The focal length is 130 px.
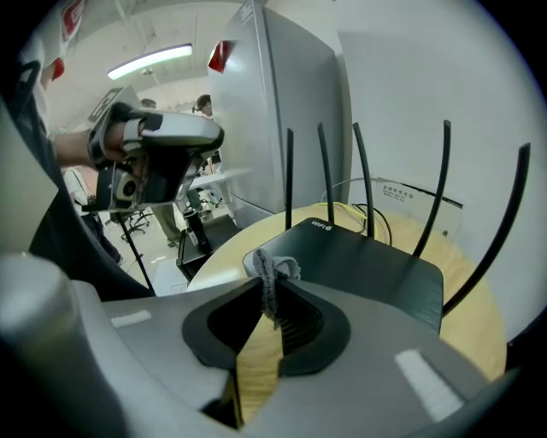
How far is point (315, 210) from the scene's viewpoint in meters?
0.369

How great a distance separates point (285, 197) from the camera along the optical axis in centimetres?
44.9

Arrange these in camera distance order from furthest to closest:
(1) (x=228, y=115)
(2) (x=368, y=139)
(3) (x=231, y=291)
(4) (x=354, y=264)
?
(1) (x=228, y=115) > (2) (x=368, y=139) > (4) (x=354, y=264) > (3) (x=231, y=291)

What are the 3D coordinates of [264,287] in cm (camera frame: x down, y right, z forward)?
(6.0, -0.6, 9.8)

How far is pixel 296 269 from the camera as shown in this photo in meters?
0.111

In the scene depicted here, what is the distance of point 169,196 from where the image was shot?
4.82 inches

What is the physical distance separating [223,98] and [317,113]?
415 mm

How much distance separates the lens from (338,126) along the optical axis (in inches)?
21.32

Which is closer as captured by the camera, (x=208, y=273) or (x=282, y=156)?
(x=208, y=273)

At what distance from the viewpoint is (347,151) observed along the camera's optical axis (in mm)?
600

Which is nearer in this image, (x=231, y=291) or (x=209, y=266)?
(x=231, y=291)

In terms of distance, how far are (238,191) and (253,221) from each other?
17.7 centimetres

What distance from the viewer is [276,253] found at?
174 millimetres

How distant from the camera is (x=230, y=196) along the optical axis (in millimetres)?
793

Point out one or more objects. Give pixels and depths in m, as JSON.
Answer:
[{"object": "small grey cloth", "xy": [273, 269], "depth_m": 0.104}]

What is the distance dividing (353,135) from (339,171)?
302 mm

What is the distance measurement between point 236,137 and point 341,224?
1.646 feet

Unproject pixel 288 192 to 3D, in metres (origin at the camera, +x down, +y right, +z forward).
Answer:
(-0.039, 0.029, 0.225)
